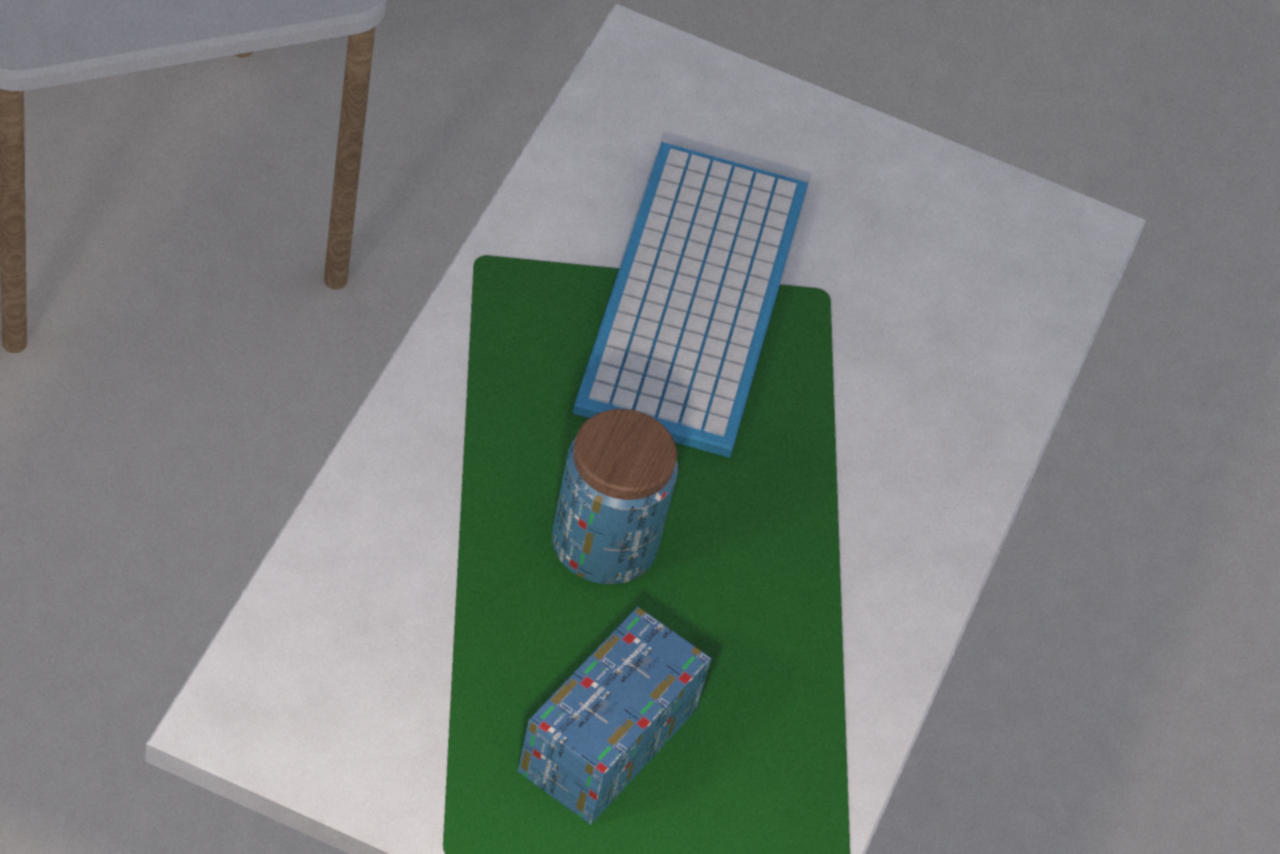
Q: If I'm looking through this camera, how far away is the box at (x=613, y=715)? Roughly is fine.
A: 2.3 metres.
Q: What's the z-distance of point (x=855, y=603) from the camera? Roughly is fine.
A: 2.5 metres.
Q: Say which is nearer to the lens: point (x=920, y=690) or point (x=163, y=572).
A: Point (x=920, y=690).
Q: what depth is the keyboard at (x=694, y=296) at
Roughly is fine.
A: 2.6 metres.
